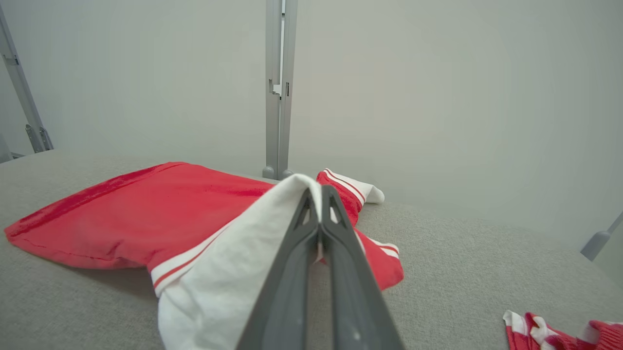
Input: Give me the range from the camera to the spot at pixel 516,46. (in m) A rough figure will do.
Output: The camera is 0.51 m from the spot at pixel 516,46.
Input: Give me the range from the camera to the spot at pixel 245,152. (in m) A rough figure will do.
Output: The camera is 0.78 m from the spot at pixel 245,152.
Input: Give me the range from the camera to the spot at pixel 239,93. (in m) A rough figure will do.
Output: The camera is 0.69 m from the spot at pixel 239,93.
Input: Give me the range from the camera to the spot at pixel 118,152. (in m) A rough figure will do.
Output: The camera is 0.89 m from the spot at pixel 118,152.
